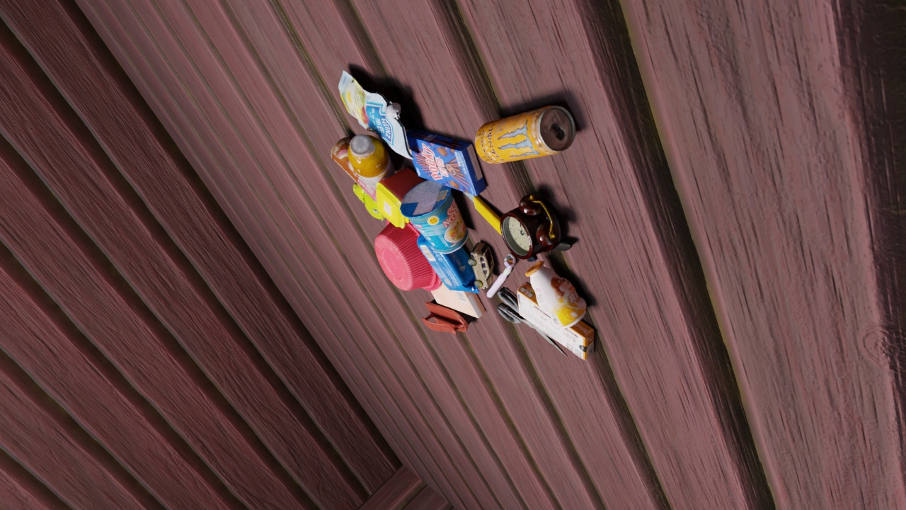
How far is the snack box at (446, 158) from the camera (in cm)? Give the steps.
Opposite edges: (407, 131), (485, 189)
Real size across the line of sight: about 15.9 cm
Size in pixels = sqrt((485 - 407)^2 + (189 - 131)^2) = 97 px
Focal length: about 650 px
Distance from the camera = focal length * real size / size in pixels = 650 * 15.9 / 97 = 106.5 cm
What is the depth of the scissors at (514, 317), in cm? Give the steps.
Opposite edges: (504, 287), (564, 355)
Real size across the line of sight: about 17.2 cm
Size in pixels = sqrt((564 - 504)^2 + (355 - 287)^2) = 91 px
Distance from the camera = focal length * real size / size in pixels = 650 * 17.2 / 91 = 122.9 cm
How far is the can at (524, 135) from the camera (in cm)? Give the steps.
Opposite edges: (476, 151), (575, 123)
Real size across the line of sight: about 13.2 cm
Size in pixels = sqrt((575 - 476)^2 + (151 - 123)^2) = 103 px
Distance from the camera = focal length * real size / size in pixels = 650 * 13.2 / 103 = 83.3 cm
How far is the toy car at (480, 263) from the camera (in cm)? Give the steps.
Opposite edges: (476, 243), (489, 286)
Real size across the line of sight: about 8.2 cm
Size in pixels = sqrt((489 - 476)^2 + (286 - 243)^2) = 45 px
Distance from the camera = focal length * real size / size in pixels = 650 * 8.2 / 45 = 118.4 cm
